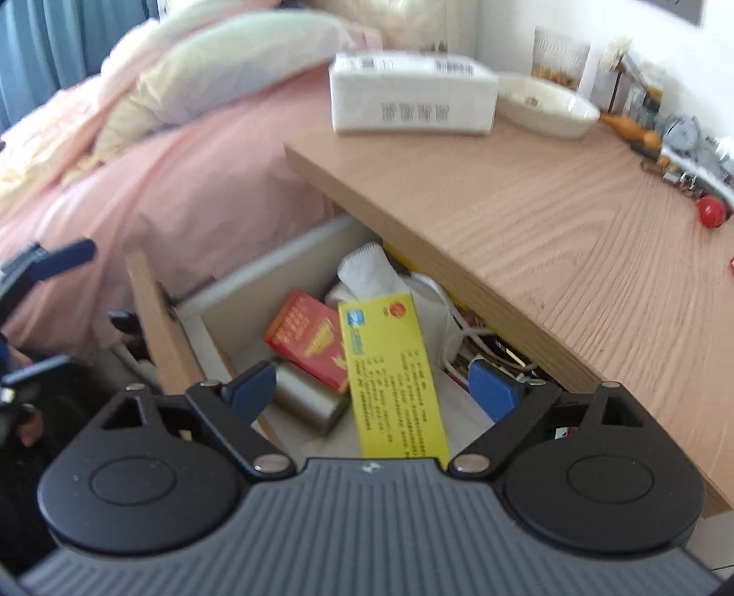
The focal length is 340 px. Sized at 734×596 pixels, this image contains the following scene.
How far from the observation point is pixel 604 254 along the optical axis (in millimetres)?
171

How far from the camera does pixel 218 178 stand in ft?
1.073

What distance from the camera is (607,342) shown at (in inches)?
5.25

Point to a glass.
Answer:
(559,52)

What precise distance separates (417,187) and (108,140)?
408mm

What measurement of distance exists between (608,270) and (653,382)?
7.1 cm

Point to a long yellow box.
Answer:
(390, 372)

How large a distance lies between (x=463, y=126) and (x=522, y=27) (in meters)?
0.359

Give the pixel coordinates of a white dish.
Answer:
(545, 107)

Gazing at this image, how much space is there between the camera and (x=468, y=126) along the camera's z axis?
10.70 inches

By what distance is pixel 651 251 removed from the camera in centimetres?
17.5

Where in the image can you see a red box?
[309,339]

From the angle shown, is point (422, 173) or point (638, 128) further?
point (638, 128)

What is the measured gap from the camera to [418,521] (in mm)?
41

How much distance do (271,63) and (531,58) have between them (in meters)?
0.410

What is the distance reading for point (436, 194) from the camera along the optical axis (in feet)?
0.662

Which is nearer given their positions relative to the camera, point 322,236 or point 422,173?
point 422,173

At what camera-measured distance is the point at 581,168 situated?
0.238 metres

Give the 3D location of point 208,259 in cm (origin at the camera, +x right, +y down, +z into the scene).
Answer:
(-18.0, -2.7, 34.6)

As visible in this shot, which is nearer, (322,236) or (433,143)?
(433,143)

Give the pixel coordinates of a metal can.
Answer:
(309, 399)

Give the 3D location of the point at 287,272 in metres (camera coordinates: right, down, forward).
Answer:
(-0.073, -0.010, 0.288)
